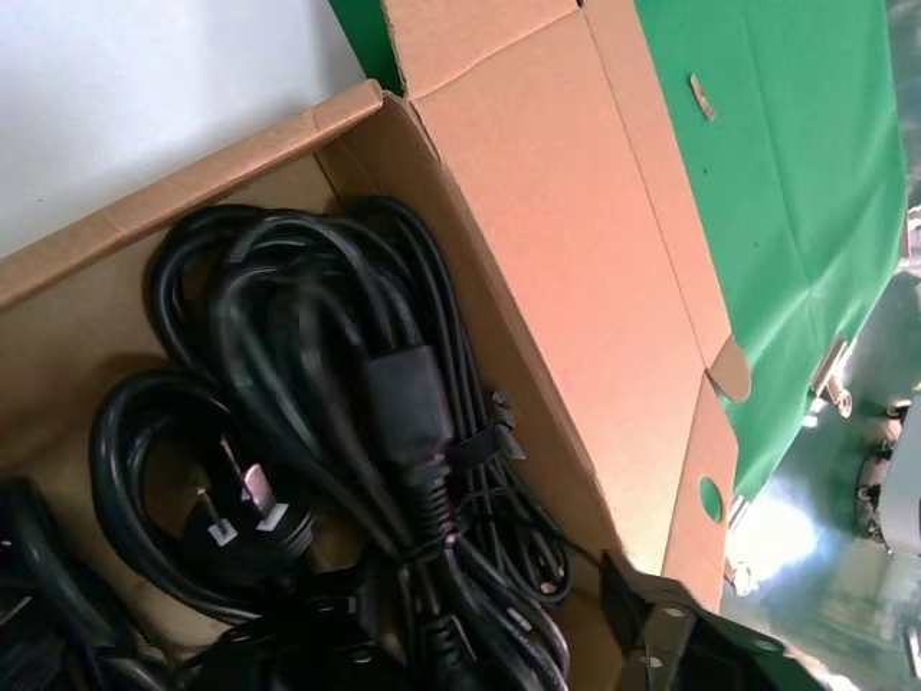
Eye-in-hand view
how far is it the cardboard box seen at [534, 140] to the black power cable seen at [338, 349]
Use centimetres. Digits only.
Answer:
12.1
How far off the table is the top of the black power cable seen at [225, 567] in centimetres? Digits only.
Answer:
4.2
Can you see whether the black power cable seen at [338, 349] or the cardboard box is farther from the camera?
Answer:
cardboard box
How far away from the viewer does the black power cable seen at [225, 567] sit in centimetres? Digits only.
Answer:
15.7
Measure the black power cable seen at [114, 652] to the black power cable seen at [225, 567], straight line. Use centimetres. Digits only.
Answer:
3.1
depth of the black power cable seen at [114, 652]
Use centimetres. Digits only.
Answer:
13.5
